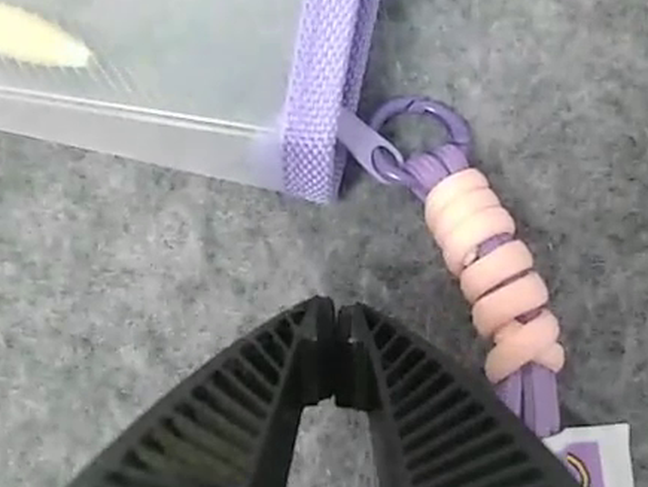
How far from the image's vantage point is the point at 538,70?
0.140 m

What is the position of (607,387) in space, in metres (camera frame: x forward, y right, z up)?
(0.130, 0.056, -0.029)

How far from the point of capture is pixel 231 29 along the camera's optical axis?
14.8 centimetres

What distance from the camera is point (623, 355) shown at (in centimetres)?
13.0

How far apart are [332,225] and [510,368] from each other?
4.7 centimetres

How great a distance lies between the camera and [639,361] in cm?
12.9

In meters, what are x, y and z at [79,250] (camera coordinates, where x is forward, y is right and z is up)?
(0.146, -0.050, -0.001)

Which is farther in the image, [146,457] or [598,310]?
[598,310]

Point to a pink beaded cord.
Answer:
[496, 277]

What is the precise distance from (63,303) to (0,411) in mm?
24

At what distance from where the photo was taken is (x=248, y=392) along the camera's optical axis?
4.13 inches

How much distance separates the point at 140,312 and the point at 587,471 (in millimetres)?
94

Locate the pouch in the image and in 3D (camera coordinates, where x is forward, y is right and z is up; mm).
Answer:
(340, 2), at (122, 3, 44)

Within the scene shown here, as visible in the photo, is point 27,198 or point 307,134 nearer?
point 307,134

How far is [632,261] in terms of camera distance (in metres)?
0.132

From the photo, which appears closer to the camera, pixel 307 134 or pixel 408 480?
pixel 408 480

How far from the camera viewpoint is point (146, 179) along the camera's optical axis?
0.147 meters

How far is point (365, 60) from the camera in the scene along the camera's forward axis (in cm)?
13.7

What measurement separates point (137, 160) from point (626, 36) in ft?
0.356
